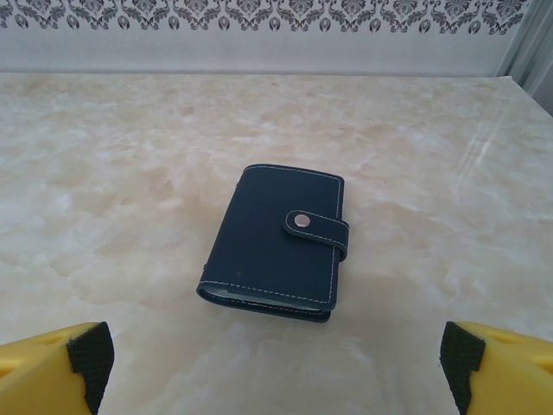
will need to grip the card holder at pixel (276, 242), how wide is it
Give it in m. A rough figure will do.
0.08 m.
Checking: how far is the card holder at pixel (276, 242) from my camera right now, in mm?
203 mm.
